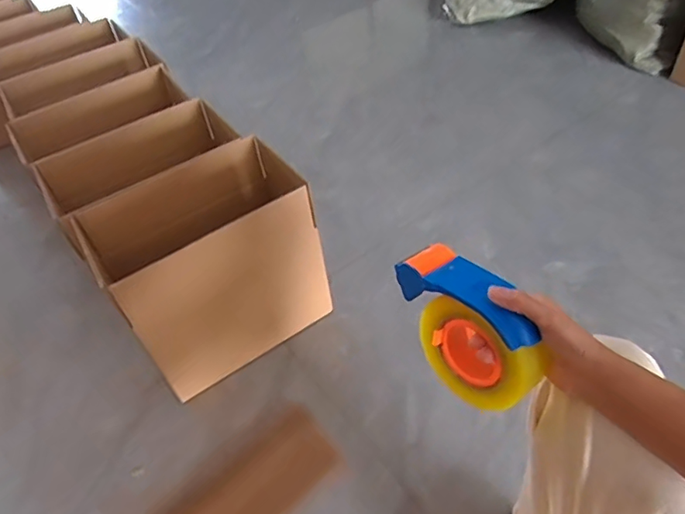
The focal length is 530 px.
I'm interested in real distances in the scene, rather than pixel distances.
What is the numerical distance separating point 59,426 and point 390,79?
1405 millimetres

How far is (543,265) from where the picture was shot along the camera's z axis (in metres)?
1.164

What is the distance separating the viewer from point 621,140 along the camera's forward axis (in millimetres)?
1307

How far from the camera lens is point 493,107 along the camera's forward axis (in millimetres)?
1441

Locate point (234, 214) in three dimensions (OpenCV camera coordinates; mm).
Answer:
(-211, -82, 1029)

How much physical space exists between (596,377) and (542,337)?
5.4 cm

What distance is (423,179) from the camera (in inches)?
53.55

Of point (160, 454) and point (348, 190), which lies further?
point (348, 190)

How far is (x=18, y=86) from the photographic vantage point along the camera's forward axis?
4.022 ft

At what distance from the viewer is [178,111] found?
102.0cm

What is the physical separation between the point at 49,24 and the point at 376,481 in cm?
146.3

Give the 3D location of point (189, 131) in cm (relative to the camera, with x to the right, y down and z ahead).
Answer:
(-30.1, -24.8, 103.8)

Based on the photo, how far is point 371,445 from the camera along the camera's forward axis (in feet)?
2.944

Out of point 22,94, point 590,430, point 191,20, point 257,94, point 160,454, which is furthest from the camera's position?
point 191,20

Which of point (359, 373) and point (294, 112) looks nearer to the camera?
point (359, 373)

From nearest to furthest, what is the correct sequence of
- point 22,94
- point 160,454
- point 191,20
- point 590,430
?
point 590,430, point 160,454, point 22,94, point 191,20

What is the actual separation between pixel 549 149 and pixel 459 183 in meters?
0.248

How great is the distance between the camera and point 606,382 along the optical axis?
17.71 inches

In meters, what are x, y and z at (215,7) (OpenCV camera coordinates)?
(-0.492, -0.971, 2.051)

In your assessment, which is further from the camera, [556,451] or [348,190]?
[348,190]

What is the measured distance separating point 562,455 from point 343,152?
1.050 meters

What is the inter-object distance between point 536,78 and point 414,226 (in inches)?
23.54

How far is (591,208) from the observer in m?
1.234
